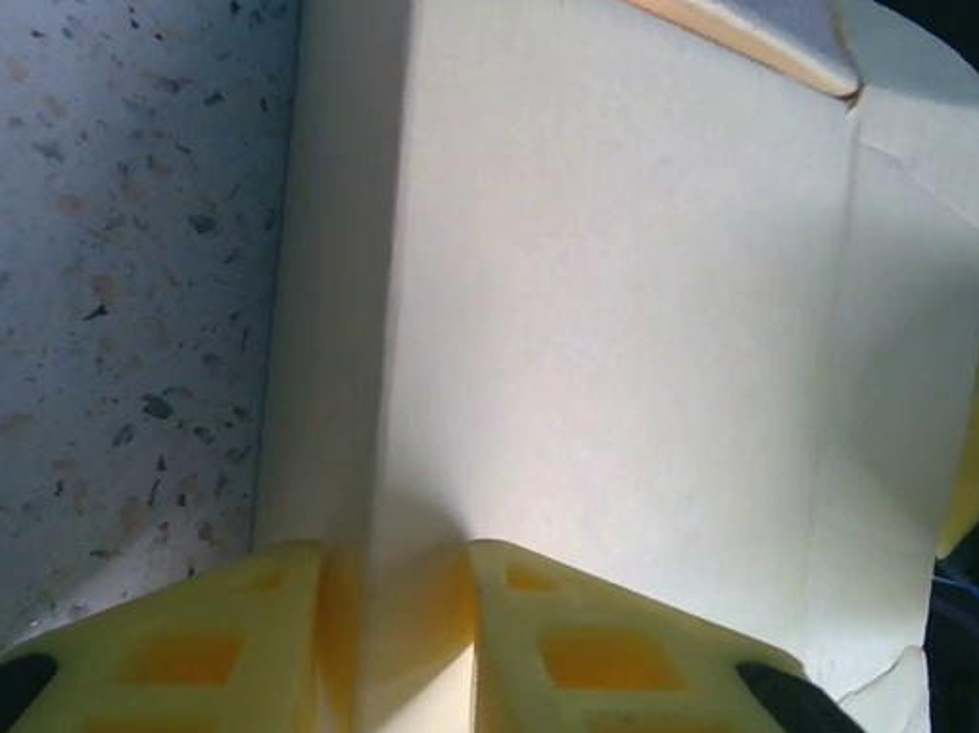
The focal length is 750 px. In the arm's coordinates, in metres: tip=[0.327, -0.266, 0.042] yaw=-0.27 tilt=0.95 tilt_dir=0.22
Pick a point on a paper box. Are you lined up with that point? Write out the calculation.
Paper box: pixel (636, 260)
Where the gripper would land, going straight down: (231, 521)
Offset right in the image ≈ 0.029 m
Offset up in the image ≈ 0.039 m
Image right, in the arm's axes = (cos(yaw), sin(yaw)) = (cos(-0.27), sin(-0.27)) = (0.964, -0.267)
Image up, in the arm's axes = (-sin(yaw), cos(yaw)) = (0.267, 0.964)
Move = offset right × image right + offset up × image up = 0.029 × (0.964, -0.267) + 0.039 × (0.267, 0.964) = (0.038, 0.030) m
Goal = tip + move = (0.327, -0.266) + (0.038, 0.030) = (0.365, -0.236) m
Length of the move = √(0.038² + 0.030²) = 0.048 m
Lined up (within 0.02 m)? 0.048 ≥ 0.02, so no
